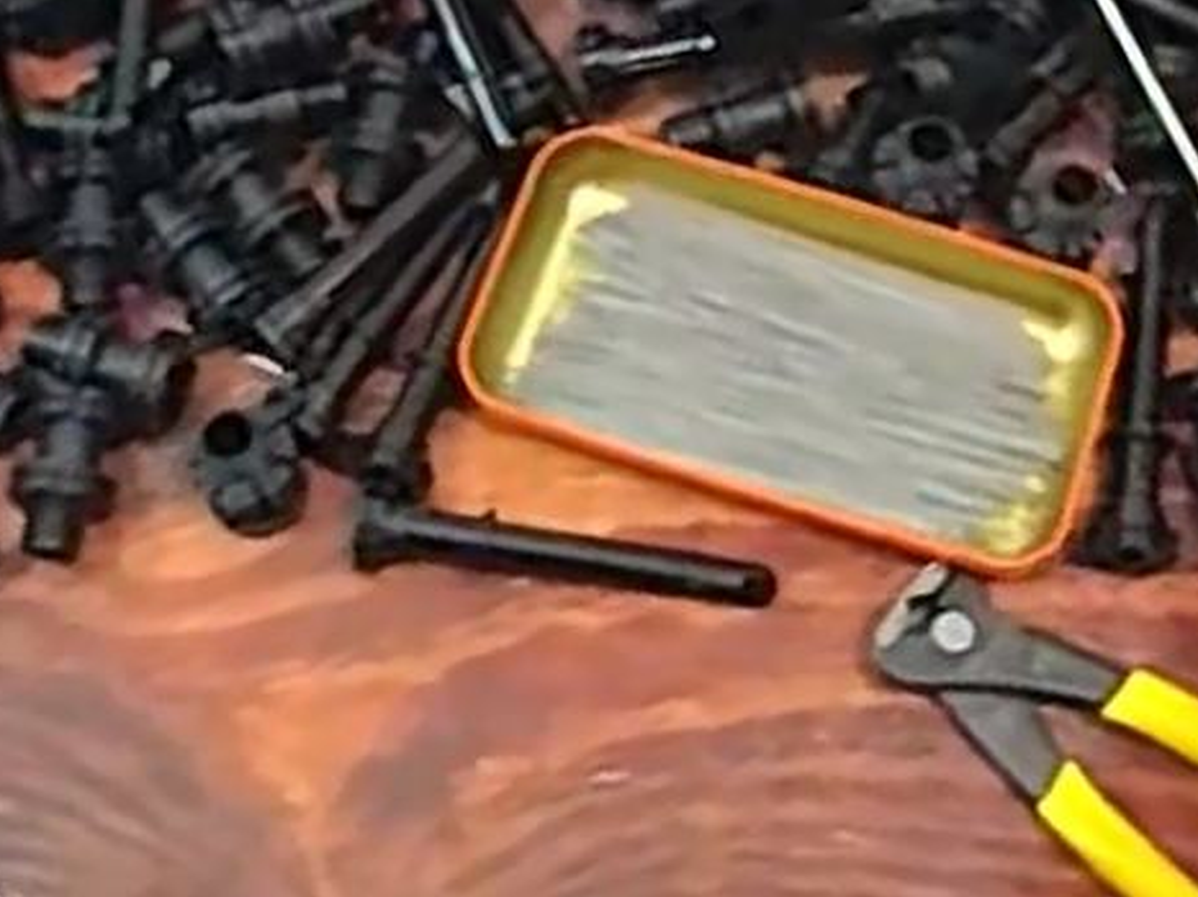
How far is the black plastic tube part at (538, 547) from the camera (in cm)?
46.3
